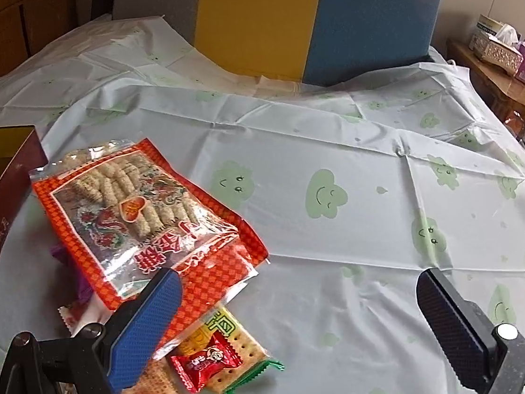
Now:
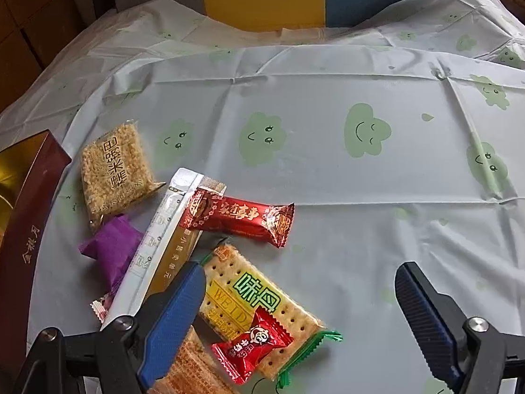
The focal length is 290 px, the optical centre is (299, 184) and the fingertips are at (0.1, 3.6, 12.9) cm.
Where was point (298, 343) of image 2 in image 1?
[246, 367]
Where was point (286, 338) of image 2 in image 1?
[236, 360]
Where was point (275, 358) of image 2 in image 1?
[224, 376]
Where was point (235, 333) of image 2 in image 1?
[191, 349]
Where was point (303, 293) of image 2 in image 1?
[254, 326]
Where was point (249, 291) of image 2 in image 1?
[208, 316]
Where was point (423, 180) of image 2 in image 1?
[370, 245]
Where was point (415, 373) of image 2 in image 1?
out of view
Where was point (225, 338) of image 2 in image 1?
[183, 353]
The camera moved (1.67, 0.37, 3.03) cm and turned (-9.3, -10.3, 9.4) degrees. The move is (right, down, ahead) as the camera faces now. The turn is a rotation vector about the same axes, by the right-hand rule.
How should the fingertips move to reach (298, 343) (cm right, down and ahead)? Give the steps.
In image 1: (246, 367)
Lens distortion: too large to triangulate
Depth ≈ 15.0 cm
Right of the camera ≈ -0.1 cm
Down from the camera ≈ 9.3 cm
Offset = (right, down, depth) - fingertips = (-0.1, 9.3, 15.0) - (0.1, 3.6, 12.9) = (-0.2, 5.7, 2.1) cm
Between the fingers? no
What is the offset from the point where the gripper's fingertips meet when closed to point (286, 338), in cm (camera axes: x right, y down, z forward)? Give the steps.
In image 1: (236, 360)
Lens distortion: too large to triangulate
Depth ≈ 14.7 cm
Right of the camera ≈ -0.8 cm
Down from the camera ≈ 8.7 cm
Offset = (right, down, depth) - fingertips = (-0.8, 8.7, 14.7) - (0.1, 3.6, 12.9) = (-0.9, 5.1, 1.8) cm
Between the fingers? no
